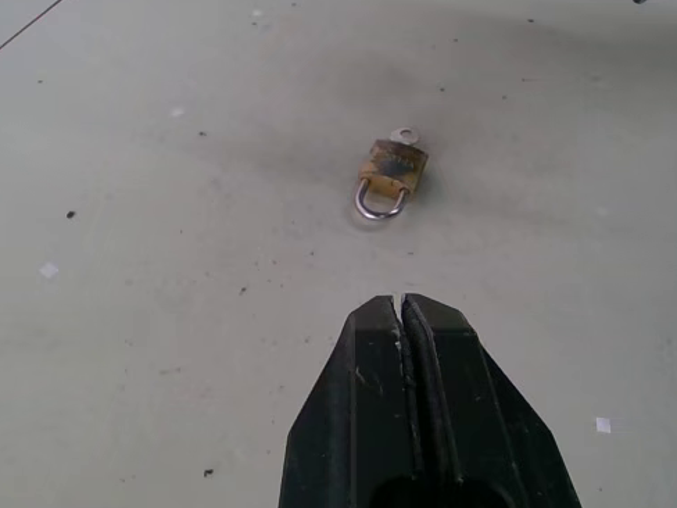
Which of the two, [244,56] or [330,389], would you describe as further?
[244,56]

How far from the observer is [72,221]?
0.219 meters

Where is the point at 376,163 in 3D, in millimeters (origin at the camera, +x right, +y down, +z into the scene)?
(16, -37, 223)

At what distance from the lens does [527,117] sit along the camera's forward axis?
0.270m

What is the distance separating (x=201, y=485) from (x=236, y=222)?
102 mm

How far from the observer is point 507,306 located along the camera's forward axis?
0.202 m

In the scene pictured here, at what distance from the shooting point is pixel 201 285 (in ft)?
0.666

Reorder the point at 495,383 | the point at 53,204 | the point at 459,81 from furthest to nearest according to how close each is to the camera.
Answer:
the point at 459,81 > the point at 53,204 > the point at 495,383

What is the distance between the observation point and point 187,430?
0.555 feet

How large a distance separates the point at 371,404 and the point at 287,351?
0.124 m

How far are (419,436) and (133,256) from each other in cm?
16.9

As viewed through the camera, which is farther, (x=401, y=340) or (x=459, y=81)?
(x=459, y=81)

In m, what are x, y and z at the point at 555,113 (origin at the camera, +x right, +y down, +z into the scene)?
(0.109, -0.071, 0.273)

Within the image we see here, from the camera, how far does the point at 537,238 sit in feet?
0.729

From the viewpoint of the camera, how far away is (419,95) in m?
0.278

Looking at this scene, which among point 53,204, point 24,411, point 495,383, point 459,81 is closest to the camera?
point 495,383

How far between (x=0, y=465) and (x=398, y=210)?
161 millimetres

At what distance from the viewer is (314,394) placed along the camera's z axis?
0.072 metres

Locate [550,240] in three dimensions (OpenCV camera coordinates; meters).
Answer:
(0.086, -0.005, 0.222)

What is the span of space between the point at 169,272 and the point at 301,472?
157 mm

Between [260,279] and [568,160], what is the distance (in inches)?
6.02

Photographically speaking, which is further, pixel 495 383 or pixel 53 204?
pixel 53 204

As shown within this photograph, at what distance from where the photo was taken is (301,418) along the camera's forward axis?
0.226 ft
